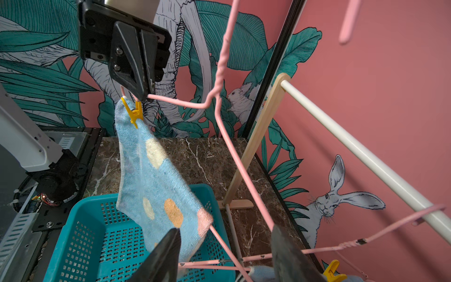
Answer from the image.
How far should the end effector advance along its axis to be level with the spotted towel seen at <150, 175>? Round it. Answer in a sentence.
=> The spotted towel seen at <150, 175> lies ahead of the gripper tips, along the gripper axis, by 13 cm.
Left or right: which way must the jaws travel to line up with the spotted towel seen at <150, 175>? Answer in a sentence.
=> The lateral correction needed for the spotted towel seen at <150, 175> is to the left.
How far is the fingertip position from the yellow clothespin seen at <132, 111>? Round it. Answer in a sentence.
=> The yellow clothespin seen at <132, 111> lies roughly 23 cm from the fingertips.
